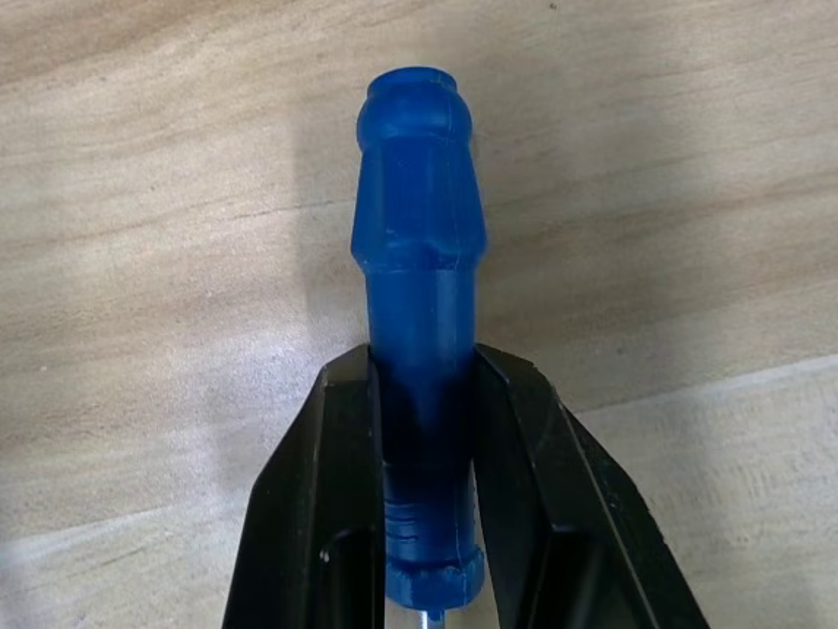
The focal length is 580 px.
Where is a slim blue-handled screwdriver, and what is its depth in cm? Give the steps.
Position in the image: (419, 275)
Edge pixels: (419, 68), (419, 609)
Size in the image = 609 - 68 = 541 px
Real size: about 8.8 cm
Depth = focal length * real size / size in the image = 580 * 8.8 / 541 = 9.4 cm
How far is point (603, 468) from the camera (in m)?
0.07
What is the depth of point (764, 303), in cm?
11.0
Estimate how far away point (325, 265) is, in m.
0.12
